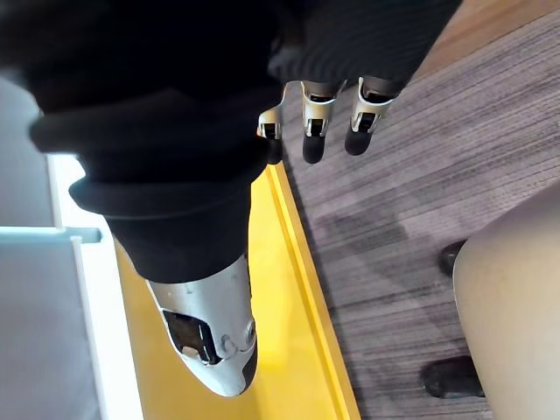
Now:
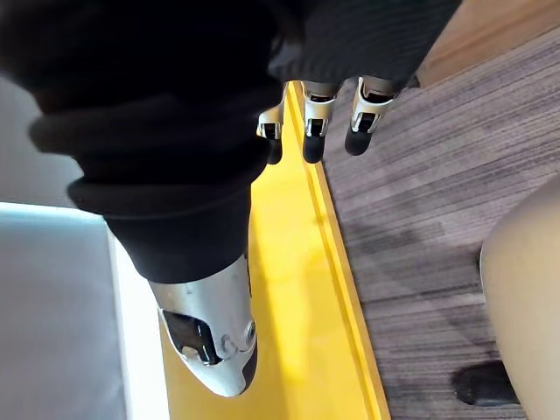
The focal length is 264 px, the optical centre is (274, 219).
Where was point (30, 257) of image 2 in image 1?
out of view
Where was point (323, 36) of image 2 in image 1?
on the gripper
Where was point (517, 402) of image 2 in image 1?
[482, 395]
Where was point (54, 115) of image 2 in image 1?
on the gripper
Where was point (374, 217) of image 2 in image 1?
[342, 223]
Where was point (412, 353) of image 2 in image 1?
[383, 354]
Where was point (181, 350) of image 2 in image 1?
on the gripper
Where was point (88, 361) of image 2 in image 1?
[60, 385]
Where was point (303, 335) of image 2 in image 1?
[274, 349]
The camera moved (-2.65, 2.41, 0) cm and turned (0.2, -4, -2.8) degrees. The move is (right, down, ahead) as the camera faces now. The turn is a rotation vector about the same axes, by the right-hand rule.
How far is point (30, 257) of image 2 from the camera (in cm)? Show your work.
Same point in image 1: out of view, so can't triangulate
Estimated depth ~ 73.5 cm
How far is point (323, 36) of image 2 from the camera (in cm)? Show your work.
Same point in image 1: it moves with the camera, so can't triangulate
Estimated depth ~ 5.4 cm
